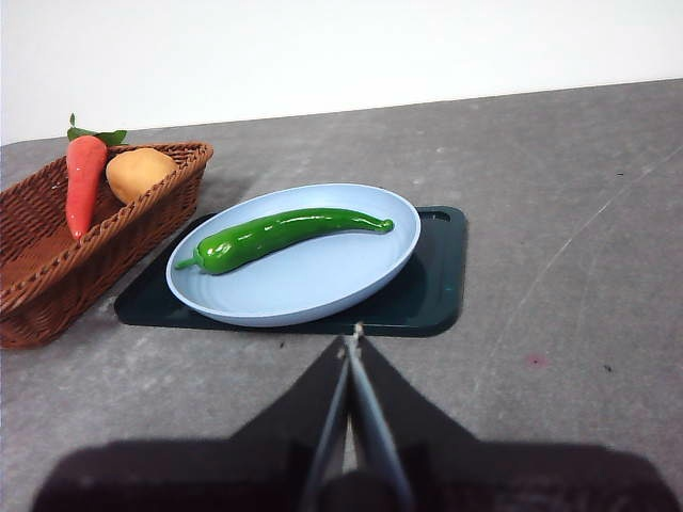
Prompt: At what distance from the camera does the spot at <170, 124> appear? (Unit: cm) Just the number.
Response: 83.9

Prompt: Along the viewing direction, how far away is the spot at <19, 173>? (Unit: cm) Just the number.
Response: 75.1

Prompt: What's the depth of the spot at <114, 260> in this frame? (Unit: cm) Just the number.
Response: 40.2

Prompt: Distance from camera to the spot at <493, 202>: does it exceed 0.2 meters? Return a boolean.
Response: True

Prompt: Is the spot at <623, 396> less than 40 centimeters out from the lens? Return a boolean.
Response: True

